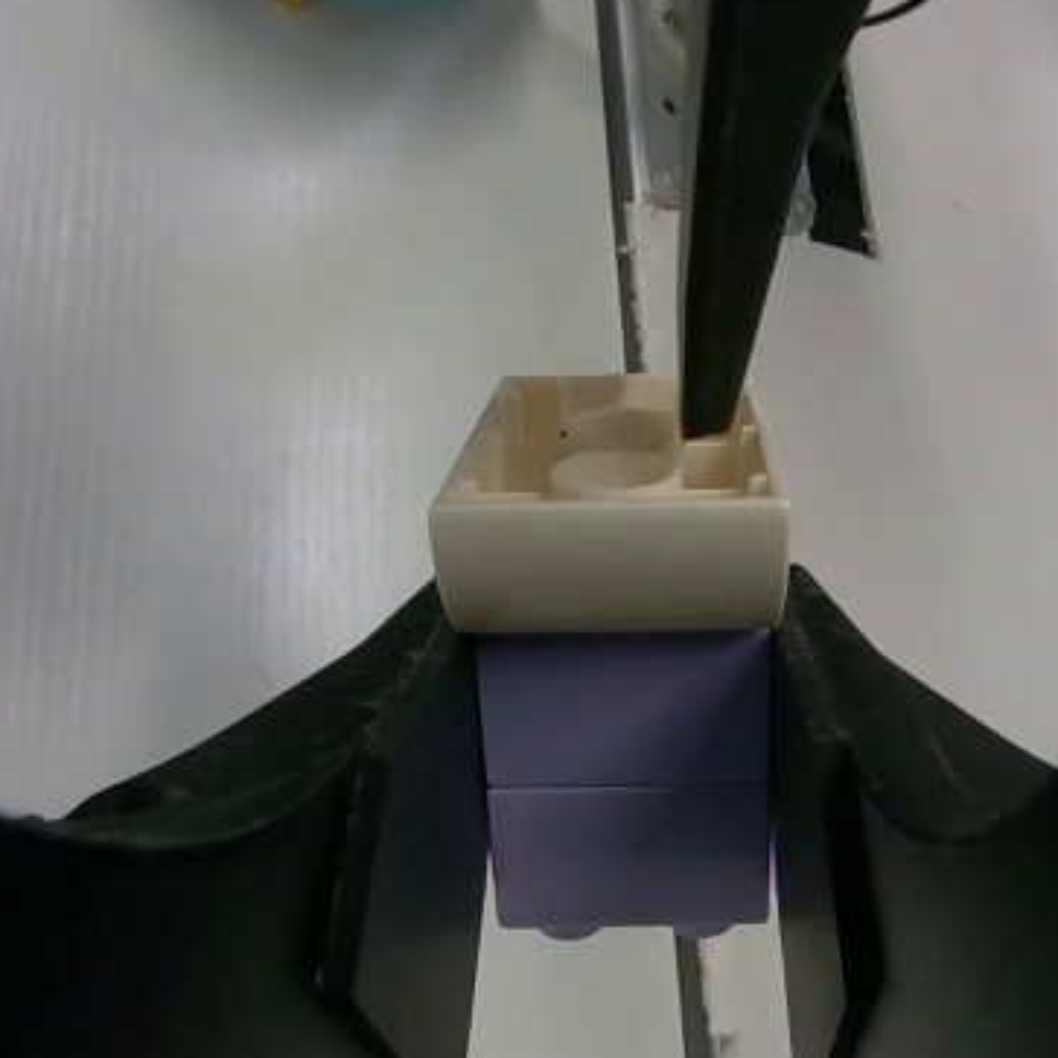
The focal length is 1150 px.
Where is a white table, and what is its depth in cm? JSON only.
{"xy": [179, 330], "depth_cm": 30.6}
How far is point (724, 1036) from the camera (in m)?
0.354
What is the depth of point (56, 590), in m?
0.274
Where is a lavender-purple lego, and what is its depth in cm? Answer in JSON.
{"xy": [625, 767], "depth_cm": 12.6}
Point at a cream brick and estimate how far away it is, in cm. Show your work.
Location: (610, 552)
Endpoints: (435, 502), (785, 502)
Size in the image = 785 − 435 = 350 px
Actual size ≈ 3.1 cm
Depth = focal length × actual size / size in the image = 1150 × 3.1 / 350 = 10.2 cm
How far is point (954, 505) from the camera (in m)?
0.484
